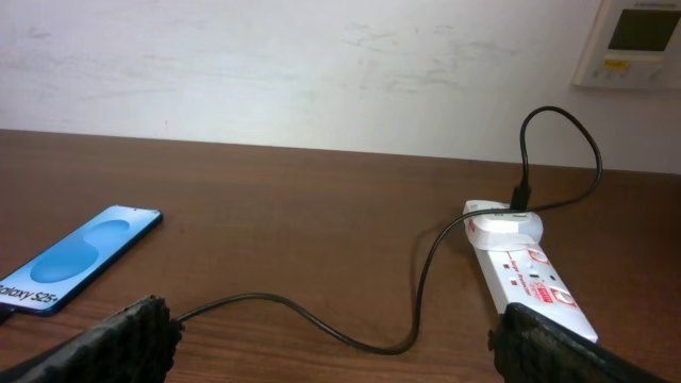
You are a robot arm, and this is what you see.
**The spot at pixel [305, 332] — depth?
Options: 3.5 inches | 11.4 inches | 6.3 inches | 20.6 inches**
11.4 inches

**Could you tell me how far apart the spot at pixel [516, 114] and the spot at pixel [305, 332] really are?
Options: 19.7 inches | 57.7 inches | 33.7 inches**
19.7 inches

**Is the spot at pixel [403, 117] or is the spot at pixel [468, 275] the farther one from the camera?
Options: the spot at pixel [403, 117] | the spot at pixel [468, 275]**
the spot at pixel [403, 117]

**Is it the spot at pixel [138, 355] or the spot at pixel [388, 246] that's farther from the camera?
Options: the spot at pixel [138, 355] | the spot at pixel [388, 246]**
the spot at pixel [388, 246]

**How far is the spot at pixel [516, 114] from me, looking through this camera?
Options: 22.7 inches | 9.7 inches | 14.8 inches**
22.7 inches

**What's the camera depth reading for the spot at pixel [647, 85]?
Options: 32.7 inches | 21.0 inches**
21.0 inches

